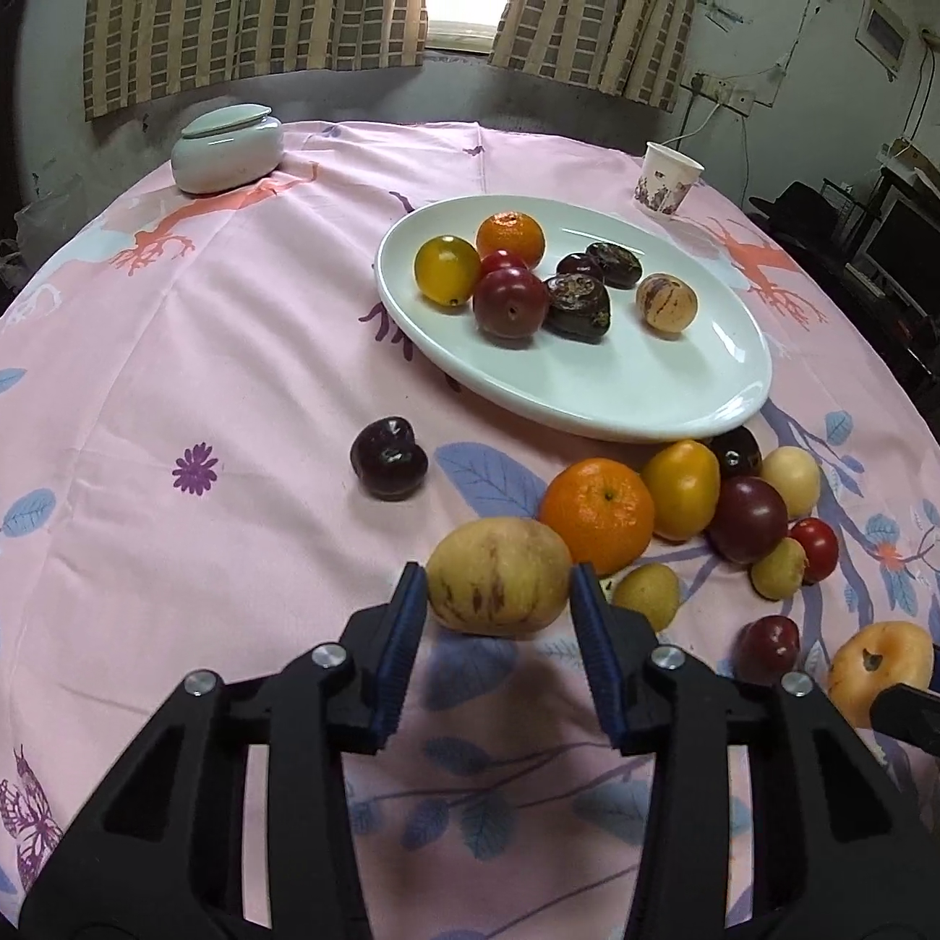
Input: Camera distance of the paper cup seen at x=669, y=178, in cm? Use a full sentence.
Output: Measured from the camera, the paper cup seen at x=669, y=178 is 39.8 centimetres away.
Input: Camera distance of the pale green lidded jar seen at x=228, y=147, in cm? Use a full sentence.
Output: Measured from the camera, the pale green lidded jar seen at x=228, y=147 is 31.5 centimetres away.
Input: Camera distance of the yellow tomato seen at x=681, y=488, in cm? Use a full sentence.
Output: Measured from the camera, the yellow tomato seen at x=681, y=488 is 16.8 centimetres away.
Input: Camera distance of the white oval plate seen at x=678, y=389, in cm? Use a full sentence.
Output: Measured from the camera, the white oval plate seen at x=678, y=389 is 24.4 centimetres away.
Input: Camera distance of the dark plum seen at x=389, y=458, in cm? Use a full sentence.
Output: Measured from the camera, the dark plum seen at x=389, y=458 is 16.8 centimetres away.
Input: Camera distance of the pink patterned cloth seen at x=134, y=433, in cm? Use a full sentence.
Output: Measured from the camera, the pink patterned cloth seen at x=134, y=433 is 16.8 centimetres away.
